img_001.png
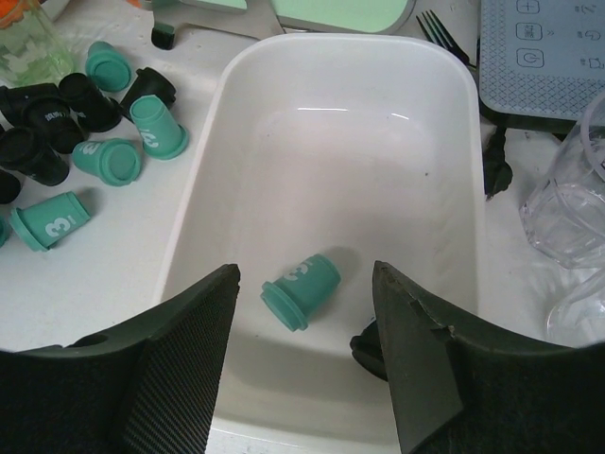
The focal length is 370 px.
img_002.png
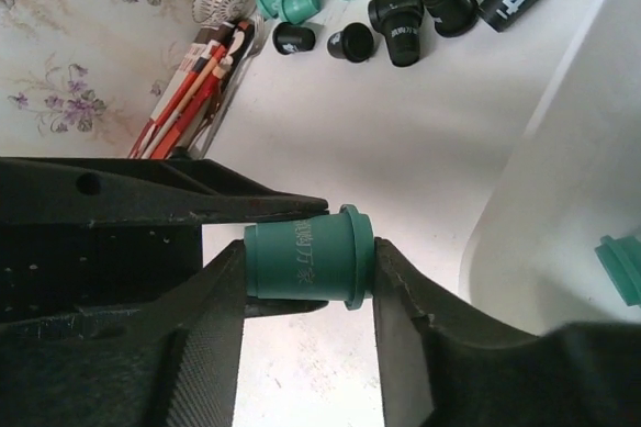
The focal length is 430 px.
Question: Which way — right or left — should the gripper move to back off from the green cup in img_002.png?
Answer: Left.

